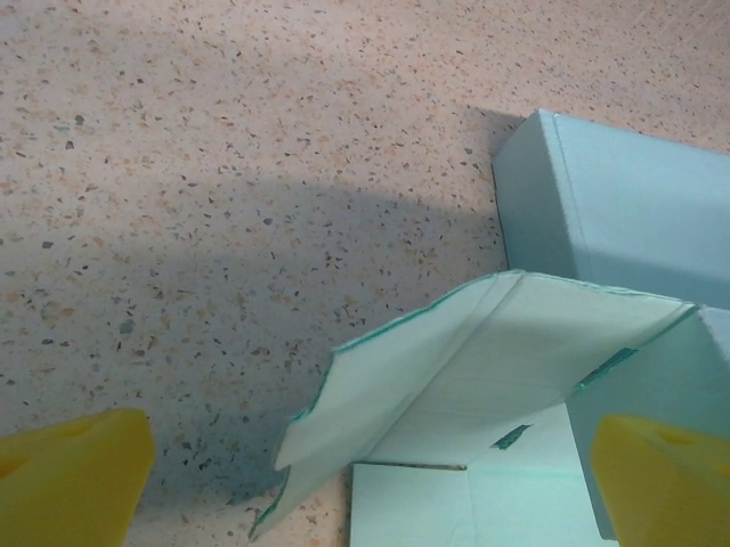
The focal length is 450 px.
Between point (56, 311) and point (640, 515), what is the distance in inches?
6.43

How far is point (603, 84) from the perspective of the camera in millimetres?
284

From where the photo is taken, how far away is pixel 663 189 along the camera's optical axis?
19.2 cm

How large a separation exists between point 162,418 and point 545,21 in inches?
12.56

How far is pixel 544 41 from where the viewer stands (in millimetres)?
281

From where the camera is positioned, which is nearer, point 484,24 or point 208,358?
point 208,358

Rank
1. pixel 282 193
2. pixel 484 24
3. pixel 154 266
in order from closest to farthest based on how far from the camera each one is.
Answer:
pixel 154 266
pixel 282 193
pixel 484 24

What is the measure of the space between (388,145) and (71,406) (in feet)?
0.53

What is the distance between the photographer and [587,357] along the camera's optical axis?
4.36 inches

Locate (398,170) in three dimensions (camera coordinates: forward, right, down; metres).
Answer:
(0.205, 0.016, -0.047)

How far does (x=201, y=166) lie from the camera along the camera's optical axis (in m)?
0.17

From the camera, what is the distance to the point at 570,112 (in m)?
0.26

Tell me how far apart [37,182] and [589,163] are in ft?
0.69

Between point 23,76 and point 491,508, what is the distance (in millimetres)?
237

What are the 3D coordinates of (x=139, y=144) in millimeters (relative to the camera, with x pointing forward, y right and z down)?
(171, -87, -50)

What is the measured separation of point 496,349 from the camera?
4.04 inches

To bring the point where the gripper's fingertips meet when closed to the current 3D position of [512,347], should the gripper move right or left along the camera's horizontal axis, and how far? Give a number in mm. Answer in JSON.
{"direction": "right", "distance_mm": 33}

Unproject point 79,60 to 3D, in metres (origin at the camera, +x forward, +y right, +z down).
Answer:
(0.176, -0.114, -0.085)

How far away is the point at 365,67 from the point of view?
0.22 metres

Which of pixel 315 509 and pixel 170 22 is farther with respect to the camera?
pixel 170 22

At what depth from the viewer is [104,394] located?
13.6cm

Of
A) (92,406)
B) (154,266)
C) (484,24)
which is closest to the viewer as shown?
(92,406)

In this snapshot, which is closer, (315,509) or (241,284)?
(315,509)

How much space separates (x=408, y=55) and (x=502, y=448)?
19.8 centimetres

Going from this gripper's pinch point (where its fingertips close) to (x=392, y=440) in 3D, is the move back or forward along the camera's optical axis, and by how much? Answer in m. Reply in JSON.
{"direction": "forward", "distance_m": 0.047}

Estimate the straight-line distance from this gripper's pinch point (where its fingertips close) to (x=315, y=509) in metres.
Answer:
0.07

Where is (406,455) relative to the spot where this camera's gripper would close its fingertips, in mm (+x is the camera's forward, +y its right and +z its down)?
(59, 13, 28)
